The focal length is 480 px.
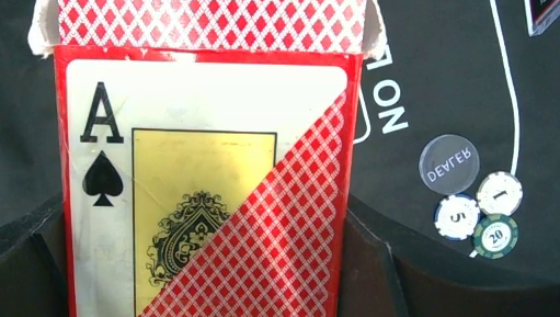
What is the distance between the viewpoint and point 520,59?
1.379 ft

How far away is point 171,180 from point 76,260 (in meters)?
0.03

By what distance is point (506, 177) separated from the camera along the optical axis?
0.43m

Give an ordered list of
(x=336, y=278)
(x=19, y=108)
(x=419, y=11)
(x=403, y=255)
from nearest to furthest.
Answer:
1. (x=403, y=255)
2. (x=336, y=278)
3. (x=19, y=108)
4. (x=419, y=11)

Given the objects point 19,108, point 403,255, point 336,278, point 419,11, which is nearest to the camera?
point 403,255

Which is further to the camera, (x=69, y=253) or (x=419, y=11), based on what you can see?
(x=419, y=11)

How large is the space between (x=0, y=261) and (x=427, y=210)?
1.276ft

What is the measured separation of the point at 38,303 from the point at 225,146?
4.8 cm

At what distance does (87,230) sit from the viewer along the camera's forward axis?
0.10m

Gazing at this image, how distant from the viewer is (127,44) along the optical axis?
95 millimetres

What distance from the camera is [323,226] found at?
10.9 centimetres

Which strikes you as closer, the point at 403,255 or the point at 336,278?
the point at 403,255

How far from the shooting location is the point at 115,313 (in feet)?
0.36

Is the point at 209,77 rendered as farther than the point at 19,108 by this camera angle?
No

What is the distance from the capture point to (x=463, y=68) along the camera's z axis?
411mm

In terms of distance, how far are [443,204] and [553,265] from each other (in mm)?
119

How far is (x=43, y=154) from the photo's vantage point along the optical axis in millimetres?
352

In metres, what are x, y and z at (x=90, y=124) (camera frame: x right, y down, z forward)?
(-0.041, -0.007, 0.098)

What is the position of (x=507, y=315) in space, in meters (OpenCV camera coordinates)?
(0.023, 0.016, 0.054)

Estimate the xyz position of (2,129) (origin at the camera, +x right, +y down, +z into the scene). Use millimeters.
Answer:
(-216, -21, 343)

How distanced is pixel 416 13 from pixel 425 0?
0.01 m

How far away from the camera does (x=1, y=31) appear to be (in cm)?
33.0
